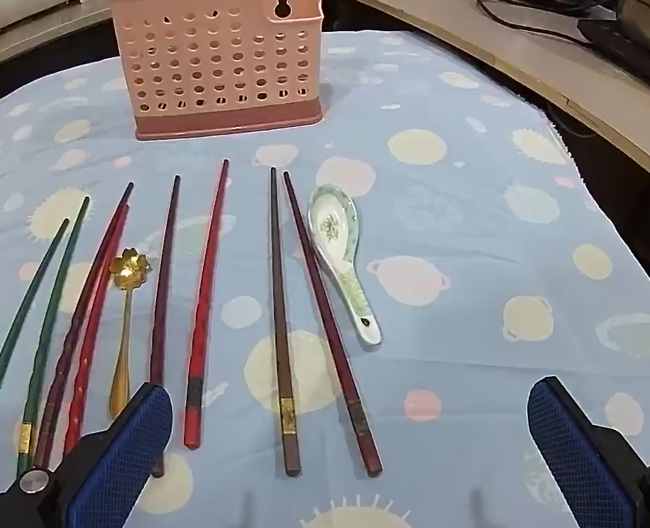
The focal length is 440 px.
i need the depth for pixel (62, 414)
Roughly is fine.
213 mm
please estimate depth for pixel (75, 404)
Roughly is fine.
215 mm
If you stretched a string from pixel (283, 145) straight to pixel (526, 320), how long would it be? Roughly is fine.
251 mm
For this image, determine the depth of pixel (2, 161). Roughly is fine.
393 mm
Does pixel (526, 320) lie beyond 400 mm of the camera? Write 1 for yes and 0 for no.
0
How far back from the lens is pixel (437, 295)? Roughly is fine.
272 mm
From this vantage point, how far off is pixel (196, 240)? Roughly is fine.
305 mm
